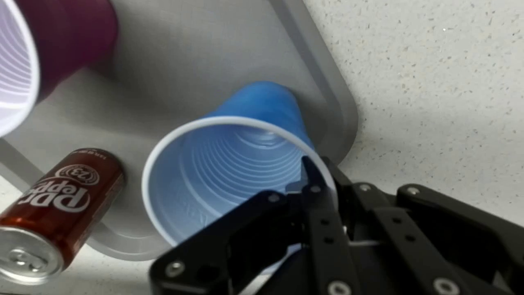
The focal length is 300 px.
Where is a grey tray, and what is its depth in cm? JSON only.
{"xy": [201, 46], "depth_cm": 23.6}
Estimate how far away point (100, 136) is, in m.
0.272
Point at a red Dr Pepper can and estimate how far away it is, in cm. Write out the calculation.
Position in the image: (51, 217)
Edge pixels: (31, 186), (83, 244)
Size in the image = sqrt((83 - 31)^2 + (244 - 186)^2) = 78 px
Real size: about 5.7 cm
Depth = focal length * real size / size in the image = 300 * 5.7 / 78 = 21.9 cm
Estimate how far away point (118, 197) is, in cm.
30.4
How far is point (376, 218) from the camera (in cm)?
9.9
